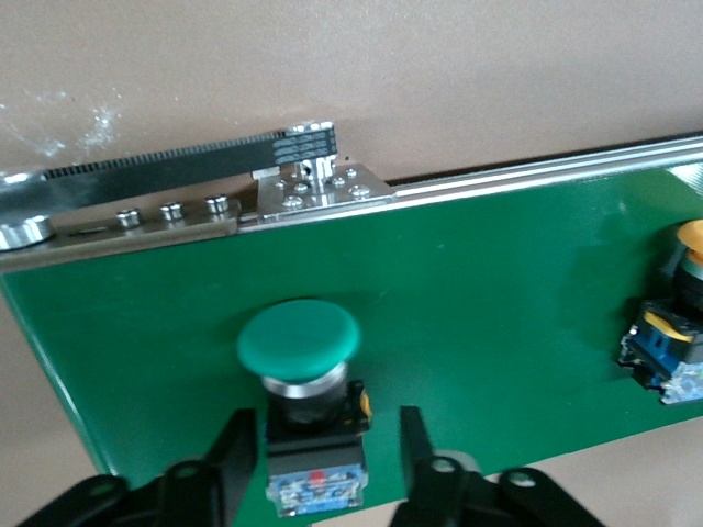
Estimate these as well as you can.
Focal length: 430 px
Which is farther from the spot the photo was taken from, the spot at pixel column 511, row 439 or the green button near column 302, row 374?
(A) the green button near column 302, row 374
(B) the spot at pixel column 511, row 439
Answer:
(B) the spot at pixel column 511, row 439
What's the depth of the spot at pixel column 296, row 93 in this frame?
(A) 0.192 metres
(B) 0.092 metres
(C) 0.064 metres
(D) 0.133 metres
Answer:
(A) 0.192 metres
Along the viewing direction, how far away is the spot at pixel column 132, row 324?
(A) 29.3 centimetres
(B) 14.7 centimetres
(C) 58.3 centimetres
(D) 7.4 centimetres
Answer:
(B) 14.7 centimetres
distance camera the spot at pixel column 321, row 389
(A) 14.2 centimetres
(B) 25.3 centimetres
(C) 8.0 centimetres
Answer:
(A) 14.2 centimetres
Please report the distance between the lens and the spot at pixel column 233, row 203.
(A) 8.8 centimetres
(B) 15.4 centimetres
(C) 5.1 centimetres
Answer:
(B) 15.4 centimetres
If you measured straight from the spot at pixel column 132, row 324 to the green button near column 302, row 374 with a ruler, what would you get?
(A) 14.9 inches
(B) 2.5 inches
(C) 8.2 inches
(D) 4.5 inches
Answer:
(B) 2.5 inches
